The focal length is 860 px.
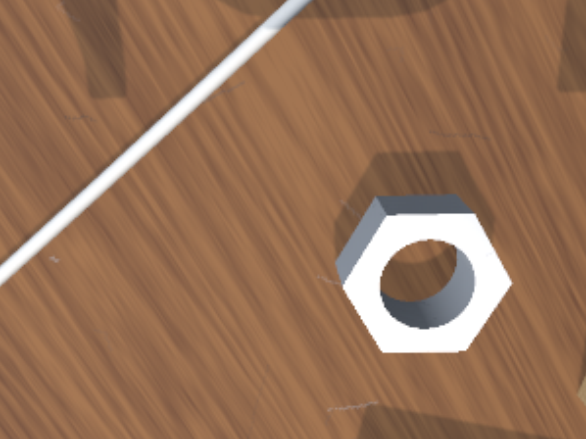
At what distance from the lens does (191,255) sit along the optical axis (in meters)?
0.20

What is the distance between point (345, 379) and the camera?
8.42 inches

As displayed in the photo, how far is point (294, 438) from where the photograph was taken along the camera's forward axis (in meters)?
0.22

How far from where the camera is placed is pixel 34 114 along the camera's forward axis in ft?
0.63

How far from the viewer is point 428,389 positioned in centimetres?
21.6
